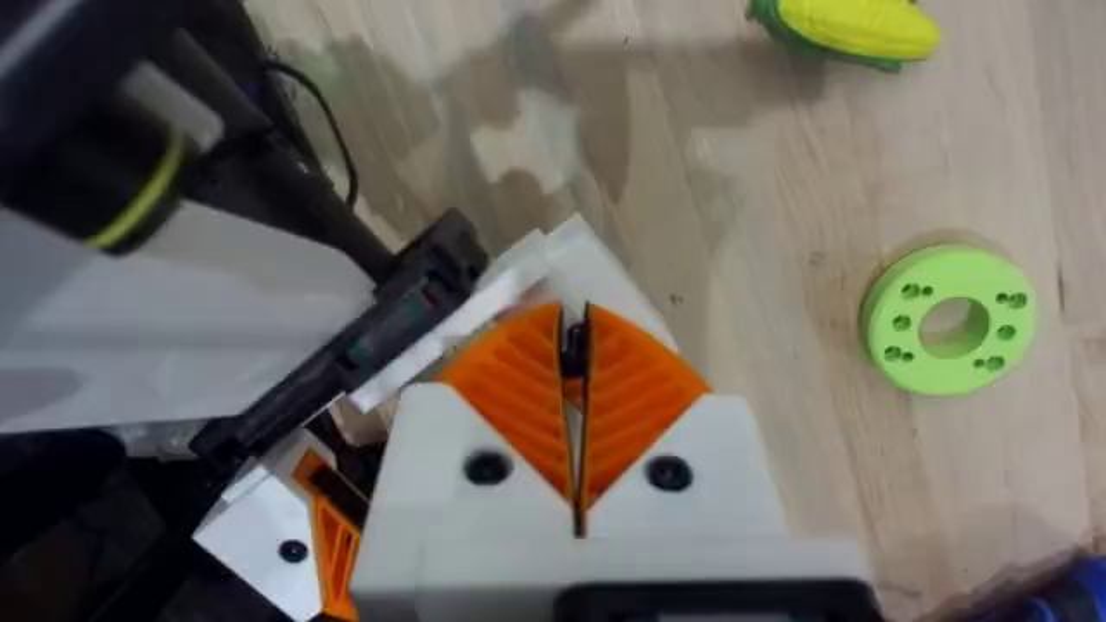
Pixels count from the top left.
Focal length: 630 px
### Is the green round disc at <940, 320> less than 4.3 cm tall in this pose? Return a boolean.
true

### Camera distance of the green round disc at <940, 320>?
Around 37.0 cm.

